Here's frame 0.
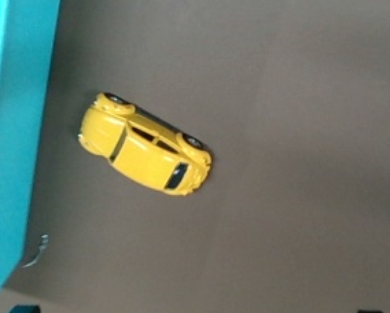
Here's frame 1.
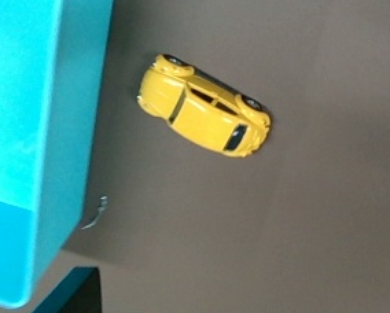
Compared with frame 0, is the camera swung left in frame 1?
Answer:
Yes
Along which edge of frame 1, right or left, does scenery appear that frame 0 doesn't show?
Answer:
Left
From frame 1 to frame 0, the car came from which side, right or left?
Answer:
Right
